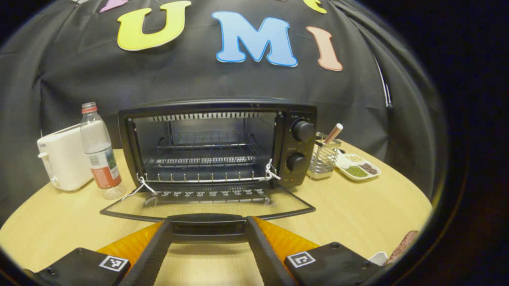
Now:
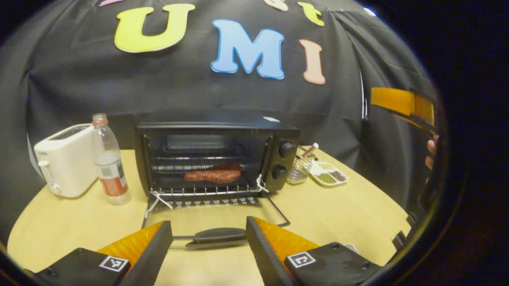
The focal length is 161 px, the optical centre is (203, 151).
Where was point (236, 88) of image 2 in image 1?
[246, 78]
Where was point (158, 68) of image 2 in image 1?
[163, 64]
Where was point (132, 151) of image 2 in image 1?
hidden
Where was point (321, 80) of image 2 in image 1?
[338, 67]
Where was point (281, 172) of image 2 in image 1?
[298, 160]
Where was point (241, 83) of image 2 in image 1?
[251, 73]
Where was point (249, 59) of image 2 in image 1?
[256, 48]
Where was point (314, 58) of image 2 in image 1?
[326, 44]
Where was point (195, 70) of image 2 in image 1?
[200, 63]
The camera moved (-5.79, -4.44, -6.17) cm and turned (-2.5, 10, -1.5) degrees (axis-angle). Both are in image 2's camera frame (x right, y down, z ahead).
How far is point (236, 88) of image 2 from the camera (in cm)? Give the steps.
Match in image 1: (246, 78)
Lens distortion: too large to triangulate
Depth by eye ≈ 60.8 cm
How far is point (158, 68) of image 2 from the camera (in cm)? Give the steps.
Match in image 1: (163, 64)
Lens distortion: too large to triangulate
Depth by eye ≈ 53.0 cm
